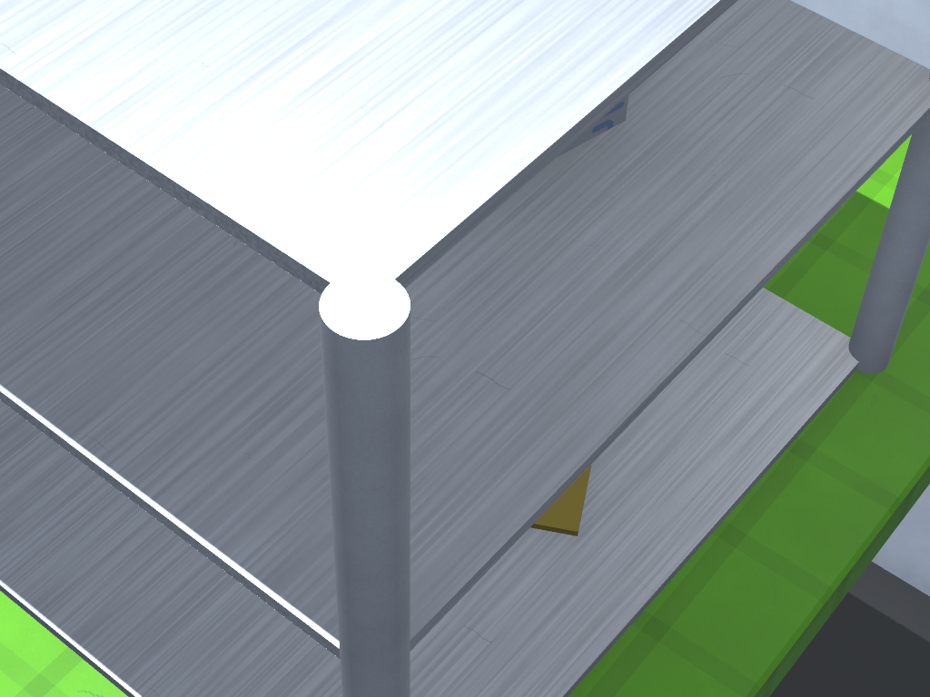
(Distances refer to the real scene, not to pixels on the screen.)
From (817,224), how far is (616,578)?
159 mm

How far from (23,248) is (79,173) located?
0.04 meters

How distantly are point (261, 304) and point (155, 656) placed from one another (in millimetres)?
156

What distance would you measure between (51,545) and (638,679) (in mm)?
220

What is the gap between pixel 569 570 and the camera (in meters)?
0.64

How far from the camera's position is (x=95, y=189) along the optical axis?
0.56 metres

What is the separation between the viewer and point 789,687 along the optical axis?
1.43 meters

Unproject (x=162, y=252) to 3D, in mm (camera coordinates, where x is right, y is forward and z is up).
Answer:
(-94, 541, 30)

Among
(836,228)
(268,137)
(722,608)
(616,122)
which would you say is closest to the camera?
(268,137)

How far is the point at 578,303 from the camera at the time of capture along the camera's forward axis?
0.53 metres

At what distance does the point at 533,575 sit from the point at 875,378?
175 millimetres

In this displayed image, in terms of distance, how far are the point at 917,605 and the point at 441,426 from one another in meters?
1.07

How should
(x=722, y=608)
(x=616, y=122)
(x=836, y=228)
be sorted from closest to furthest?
1. (x=616, y=122)
2. (x=722, y=608)
3. (x=836, y=228)

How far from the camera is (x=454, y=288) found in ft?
1.75

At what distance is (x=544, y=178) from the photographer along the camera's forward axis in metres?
0.57

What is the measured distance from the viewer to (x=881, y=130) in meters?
0.59

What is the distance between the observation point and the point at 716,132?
1.913 ft

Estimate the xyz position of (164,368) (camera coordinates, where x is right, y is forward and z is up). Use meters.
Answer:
(-0.088, 0.511, -0.006)

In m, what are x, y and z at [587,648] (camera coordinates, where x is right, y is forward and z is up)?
(0.044, 0.620, -0.107)

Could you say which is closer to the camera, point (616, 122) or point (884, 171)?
point (616, 122)

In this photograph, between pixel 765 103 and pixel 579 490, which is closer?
pixel 765 103

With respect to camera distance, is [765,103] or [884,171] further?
[884,171]

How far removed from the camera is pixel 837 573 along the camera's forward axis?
2.129ft
